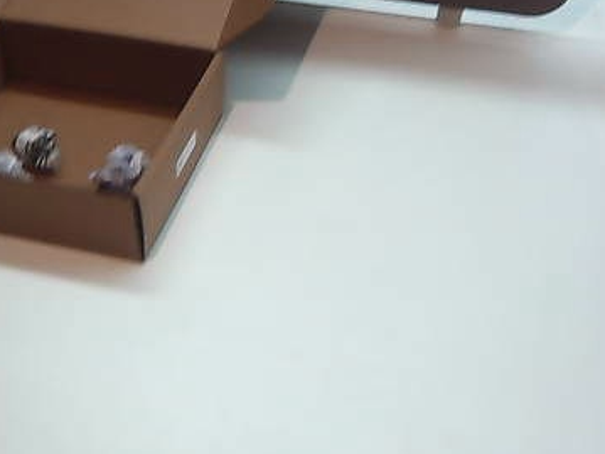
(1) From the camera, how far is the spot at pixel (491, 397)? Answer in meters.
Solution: 0.450 meters from the camera.
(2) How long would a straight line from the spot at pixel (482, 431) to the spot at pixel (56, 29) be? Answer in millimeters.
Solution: Just about 447 millimeters.
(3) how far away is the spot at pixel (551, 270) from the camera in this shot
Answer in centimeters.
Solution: Somewhere near 52.8 centimeters.
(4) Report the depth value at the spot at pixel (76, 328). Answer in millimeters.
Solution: Estimated at 465 millimeters.
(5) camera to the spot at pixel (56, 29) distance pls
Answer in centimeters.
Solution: I'd say 61.8 centimeters.
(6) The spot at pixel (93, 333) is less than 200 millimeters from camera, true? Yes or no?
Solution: no
